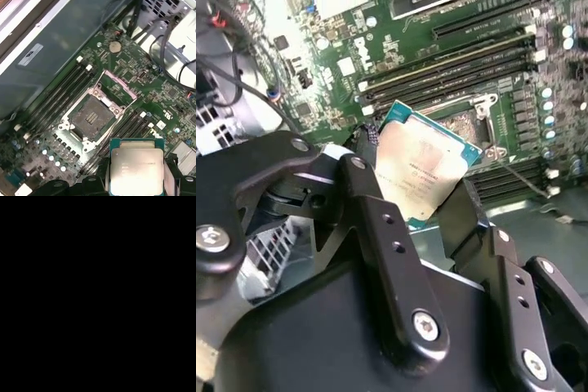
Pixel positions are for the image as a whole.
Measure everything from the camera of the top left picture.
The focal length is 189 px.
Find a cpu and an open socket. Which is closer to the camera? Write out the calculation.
Cpu: at (136, 167), depth ≈ 15.0 cm
Open socket: at (91, 116), depth ≈ 31.4 cm
Compare the depths: 15.0 < 31.4
Answer: cpu
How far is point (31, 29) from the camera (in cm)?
16.6
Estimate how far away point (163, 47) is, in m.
0.257
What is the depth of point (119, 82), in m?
0.318
